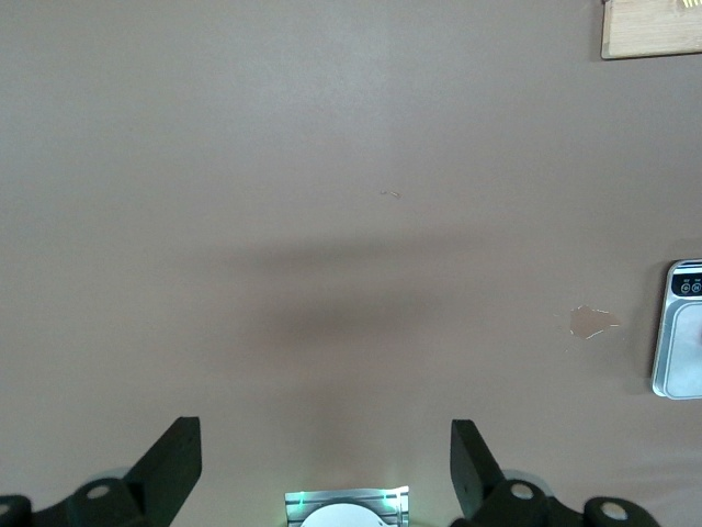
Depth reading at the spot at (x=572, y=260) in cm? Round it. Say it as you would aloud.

Fifty-seven centimetres.

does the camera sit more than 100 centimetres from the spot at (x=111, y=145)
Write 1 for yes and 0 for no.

0

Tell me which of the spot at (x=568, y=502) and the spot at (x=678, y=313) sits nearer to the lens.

The spot at (x=678, y=313).

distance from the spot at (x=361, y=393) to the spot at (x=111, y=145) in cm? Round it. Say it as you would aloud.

Forty-seven centimetres.

